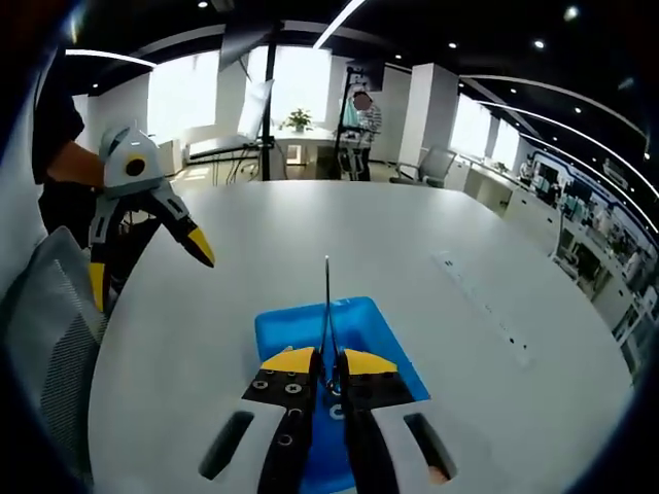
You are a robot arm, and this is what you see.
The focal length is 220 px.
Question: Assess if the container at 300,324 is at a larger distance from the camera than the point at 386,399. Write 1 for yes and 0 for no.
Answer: 1

